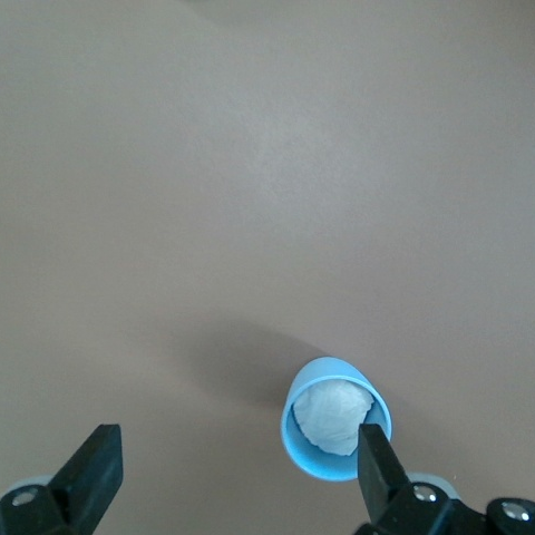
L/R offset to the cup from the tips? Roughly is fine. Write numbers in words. fifty-seven millimetres right
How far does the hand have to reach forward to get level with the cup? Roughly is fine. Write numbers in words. one hundred fifty-four millimetres
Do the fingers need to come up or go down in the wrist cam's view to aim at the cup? down
